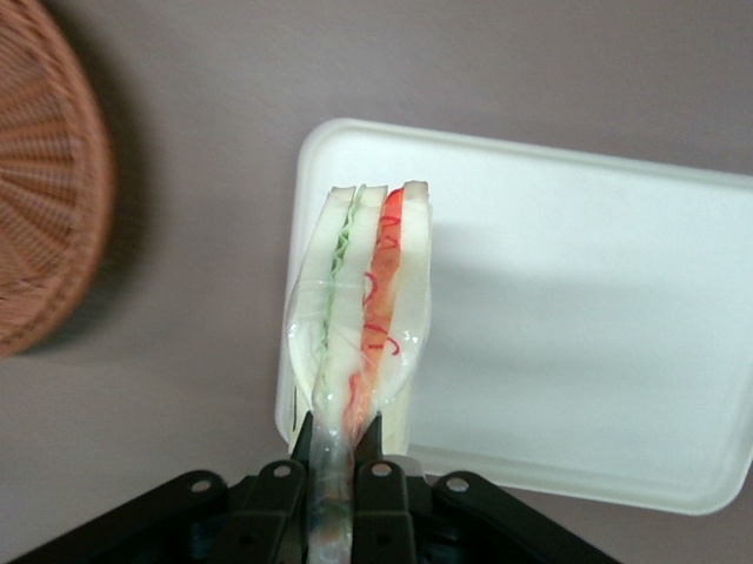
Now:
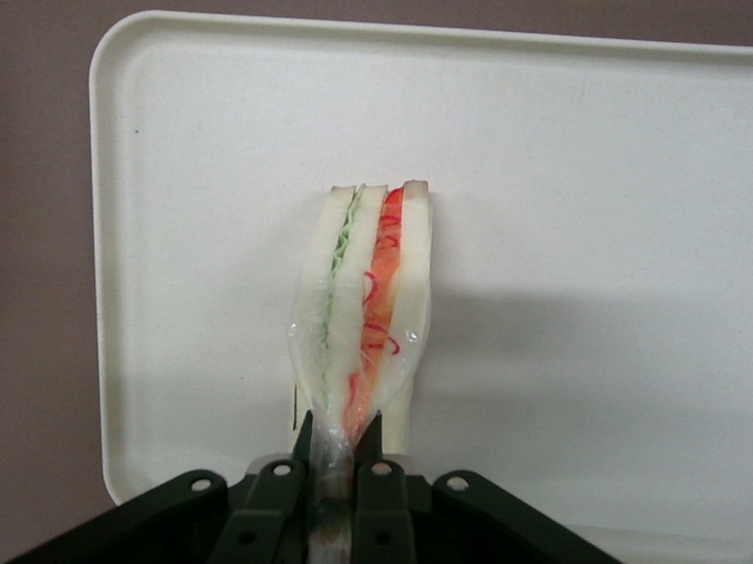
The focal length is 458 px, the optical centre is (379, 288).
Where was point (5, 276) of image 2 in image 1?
[220, 280]
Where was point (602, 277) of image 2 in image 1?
[623, 314]
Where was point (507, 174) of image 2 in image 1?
[569, 243]
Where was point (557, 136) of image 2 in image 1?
[604, 221]
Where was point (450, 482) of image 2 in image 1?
on the gripper
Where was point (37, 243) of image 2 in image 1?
[244, 260]
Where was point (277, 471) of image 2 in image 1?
on the gripper
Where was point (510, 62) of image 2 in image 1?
[580, 171]
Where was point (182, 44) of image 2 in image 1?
[364, 139]
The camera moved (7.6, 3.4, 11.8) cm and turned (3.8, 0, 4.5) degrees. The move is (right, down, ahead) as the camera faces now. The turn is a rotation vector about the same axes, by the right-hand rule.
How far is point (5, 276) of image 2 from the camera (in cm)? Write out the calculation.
Match in image 1: (220, 280)
Lens distortion: small
Without the rotation = (220, 280) rotated by (-3.8, 0, -4.5) degrees = (221, 323)
Disparity in x = 221 − 5 = 216 px
Pixels from centre = 221 − 379 = -158 px
Depth = (focal length × move right − pixels from centre × move ahead) ÷ disparity = (458 × 7.6 − (-158) × 11.8) ÷ 216 = (3480.8 − (-1864.4)) ÷ 216 = 5345.2 ÷ 216 = 24.7 cm
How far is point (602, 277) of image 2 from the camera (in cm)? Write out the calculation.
Match in image 1: (623, 314)
Lens distortion: small
Without the rotation = (623, 314) rotated by (-3.8, 0, -4.5) degrees = (627, 325)
Disparity in y = 325 − 277 = 48 px
Pixels from centre = 325 − 288 = 37 px
Depth = (focal length × move down − pixels from centre × move ahead) ÷ disparity = (458 × 3.4 − 37 × 11.8) ÷ 48 = (1557.2 − 436.6) ÷ 48 = 1120.6 ÷ 48 = 23.3 cm
